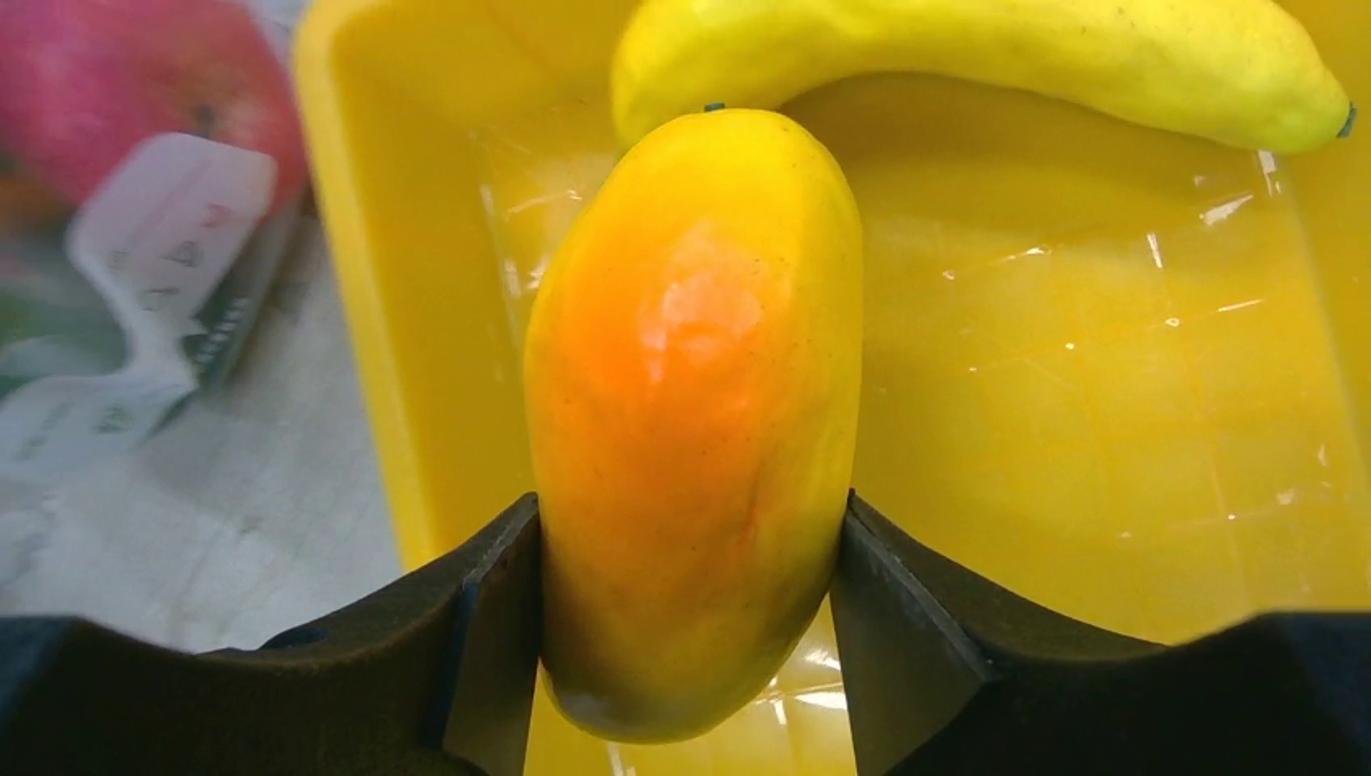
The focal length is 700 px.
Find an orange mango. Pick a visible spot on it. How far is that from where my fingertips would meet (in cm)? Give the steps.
Where the fingertips would meet: at (689, 522), depth ≈ 14.8 cm
Orange mango: at (692, 348), depth ≈ 10.2 cm
Ahead = object depth − fingertip depth = 10.2 − 14.8 = -4.6 cm
Right of the fingertips ≈ 0.1 cm
Down from the fingertips ≈ -3.3 cm
Straight-line distance = √(ahead² + right² + down²) = √((-4.6)² + 0.1² + (-3.3)²) = 5.7 cm
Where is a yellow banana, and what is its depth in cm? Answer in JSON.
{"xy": [1202, 68], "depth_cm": 13.0}
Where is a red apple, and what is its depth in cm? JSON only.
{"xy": [126, 71], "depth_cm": 17.4}
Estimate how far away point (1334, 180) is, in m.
0.174
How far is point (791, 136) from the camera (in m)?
0.116
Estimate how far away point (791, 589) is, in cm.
11.7
